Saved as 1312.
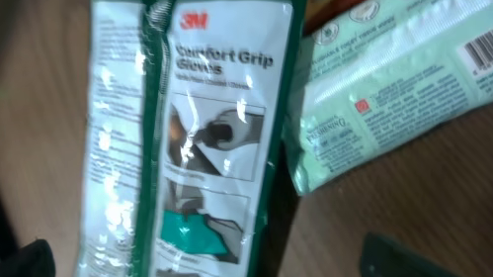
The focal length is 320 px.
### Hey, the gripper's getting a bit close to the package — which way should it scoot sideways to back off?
Left.

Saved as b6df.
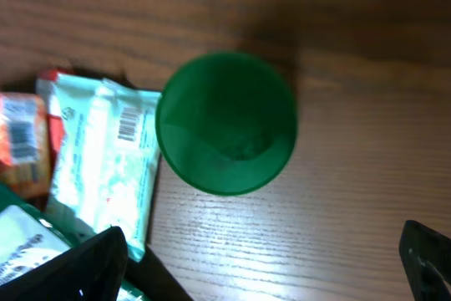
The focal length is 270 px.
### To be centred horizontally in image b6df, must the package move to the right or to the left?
Right.

